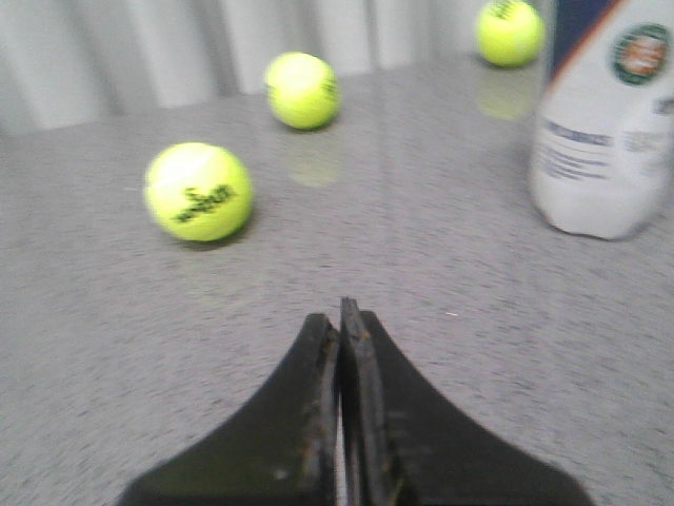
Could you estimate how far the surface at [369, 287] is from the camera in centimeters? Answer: 31.6
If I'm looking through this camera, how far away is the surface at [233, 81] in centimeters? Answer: 60.9
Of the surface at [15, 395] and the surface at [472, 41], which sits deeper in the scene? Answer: surface at [472, 41]
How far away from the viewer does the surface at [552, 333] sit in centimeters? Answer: 26.9
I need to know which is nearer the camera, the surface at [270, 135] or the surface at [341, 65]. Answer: surface at [270, 135]
